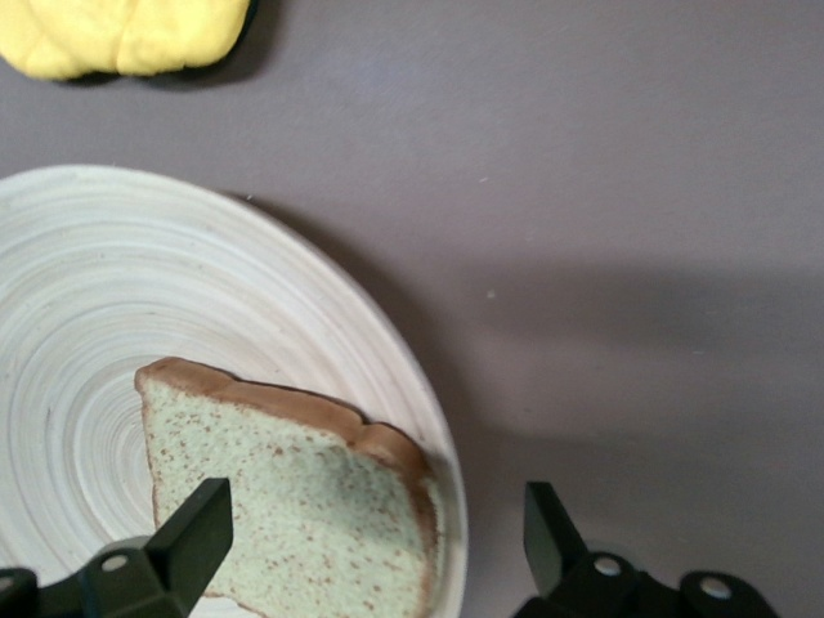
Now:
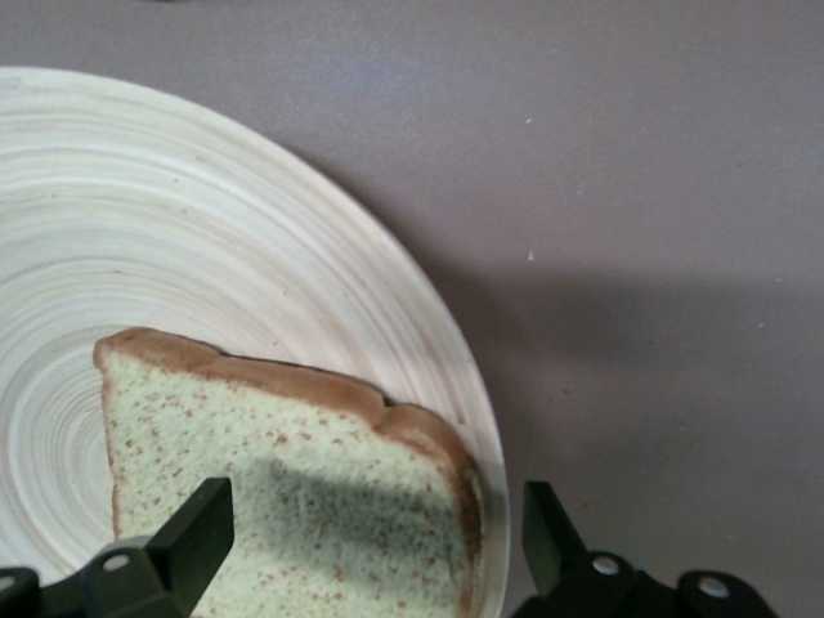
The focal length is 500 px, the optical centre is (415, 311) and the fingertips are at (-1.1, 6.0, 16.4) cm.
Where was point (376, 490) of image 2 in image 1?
[352, 494]
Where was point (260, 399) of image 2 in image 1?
[261, 419]
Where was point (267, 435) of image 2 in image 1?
[267, 448]
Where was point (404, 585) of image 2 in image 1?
[377, 572]
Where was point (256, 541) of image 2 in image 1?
[263, 533]
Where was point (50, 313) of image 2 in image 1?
[103, 345]
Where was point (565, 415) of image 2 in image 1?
[528, 431]
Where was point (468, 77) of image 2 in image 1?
[431, 145]
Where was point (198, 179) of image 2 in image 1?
[209, 243]
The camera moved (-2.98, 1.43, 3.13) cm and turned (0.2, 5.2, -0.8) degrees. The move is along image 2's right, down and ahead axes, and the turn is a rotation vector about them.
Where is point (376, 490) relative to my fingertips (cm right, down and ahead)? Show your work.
Match in image 1: (352, 494)
Lens distortion: small
Without the rotation = (352, 494) rotated by (-0.2, -5.2, 0.8) degrees = (302, 498)
Disparity in x = 302 − 376 = -74 px
Pixels from centre = 302 − 415 = -113 px
Depth = (focal length × move right − pixels from centre × move ahead) ÷ disparity = (500 × (-2.98) − (-113) × 3.13) ÷ (-74) = (-1490 − (-353.69)) ÷ (-74) = -1136.31 ÷ (-74) = 15.4 cm
Right of the camera = (x − centre x) × depth ÷ focal length = (376 − 415) × 15.4 ÷ 500 = -1.2 cm
Down from the camera = (y − centre y) × depth ÷ focal length = (490 − 311) × 15.4 ÷ 500 = 5.5 cm
From the fingertips = (right, down, depth) − fingertips = (-1.2, 5.5, 15.4) − (-1.1, 6.0, 16.4) = (-0.1, -0.5, -1.0) cm
Between the fingers? yes
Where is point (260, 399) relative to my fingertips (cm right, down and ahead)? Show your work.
Match in image 1: (261, 419)
Lens distortion: small
Without the rotation = (261, 419) rotated by (-0.2, -5.2, 0.8) degrees = (208, 422)
Disparity in x = 208 − 260 = -52 px
Pixels from centre = 208 − 415 = -207 px
Depth = (focal length × move right − pixels from centre × move ahead) ÷ disparity = (500 × (-2.98) − (-207) × 3.13) ÷ (-52) = (-1490 − (-647.91)) ÷ (-52) = -842.09 ÷ (-52) = 16.2 cm
Right of the camera = (x − centre x) × depth ÷ focal length = (260 − 415) × 16.2 ÷ 500 = -5.0 cm
Down from the camera = (y − centre y) × depth ÷ focal length = (399 − 311) × 16.2 ÷ 500 = 2.9 cm
From the fingertips = (right, down, depth) − fingertips = (-5.0, 2.9, 16.2) − (-1.1, 6.0, 16.4) = (-3.9, -3.1, -0.2) cm
Between the fingers? no
